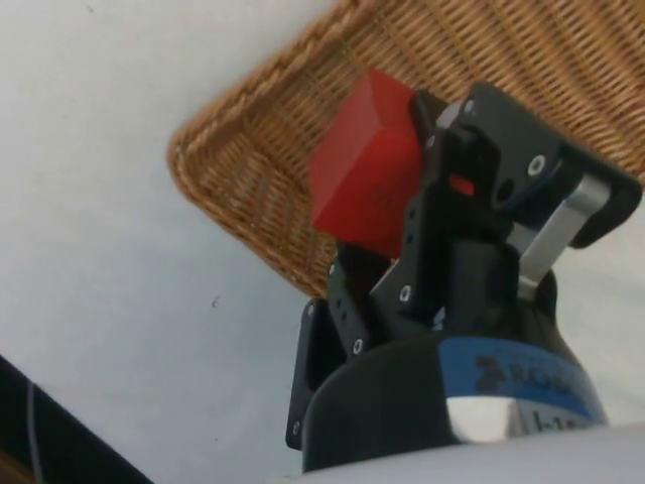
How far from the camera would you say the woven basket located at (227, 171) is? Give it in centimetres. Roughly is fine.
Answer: 38 cm.
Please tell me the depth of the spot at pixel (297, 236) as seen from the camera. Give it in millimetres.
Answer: 411 mm.
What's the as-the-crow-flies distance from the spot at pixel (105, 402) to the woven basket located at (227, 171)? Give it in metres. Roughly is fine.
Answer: 0.36 m.
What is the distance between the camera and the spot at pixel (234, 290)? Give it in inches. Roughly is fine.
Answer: 20 in.
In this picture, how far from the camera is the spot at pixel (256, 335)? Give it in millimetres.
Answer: 543 mm.
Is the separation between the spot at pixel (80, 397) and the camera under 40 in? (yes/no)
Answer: Yes.
